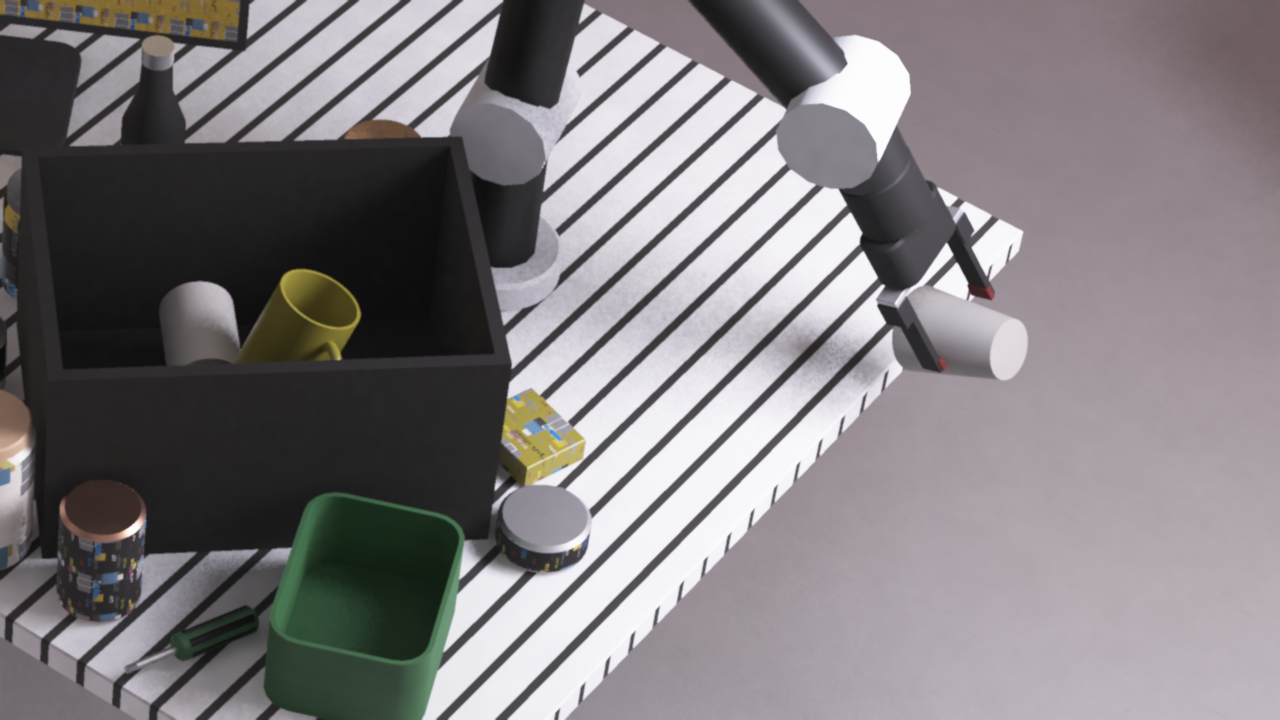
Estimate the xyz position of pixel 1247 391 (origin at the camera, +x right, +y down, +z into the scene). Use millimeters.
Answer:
(708, 37, 5173)

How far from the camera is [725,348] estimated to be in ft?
13.853

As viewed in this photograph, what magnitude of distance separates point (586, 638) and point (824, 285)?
54.1 cm

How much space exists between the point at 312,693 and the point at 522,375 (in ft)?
1.573

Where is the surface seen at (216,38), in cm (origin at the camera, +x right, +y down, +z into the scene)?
(-40.9, -31.1, 429.1)

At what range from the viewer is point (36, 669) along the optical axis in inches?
182.69

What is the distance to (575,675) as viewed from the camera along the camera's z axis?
12.783ft

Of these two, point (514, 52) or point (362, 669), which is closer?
point (362, 669)

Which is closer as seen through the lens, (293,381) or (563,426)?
(293,381)

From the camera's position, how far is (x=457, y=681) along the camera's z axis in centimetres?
387.5

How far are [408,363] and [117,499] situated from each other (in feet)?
0.909

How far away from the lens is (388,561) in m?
3.943

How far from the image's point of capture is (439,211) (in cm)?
410.5

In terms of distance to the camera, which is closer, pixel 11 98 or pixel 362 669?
pixel 362 669

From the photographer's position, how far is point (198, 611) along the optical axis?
12.788 feet

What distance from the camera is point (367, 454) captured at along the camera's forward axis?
390.0 centimetres

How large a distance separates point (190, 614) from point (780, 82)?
0.697 metres
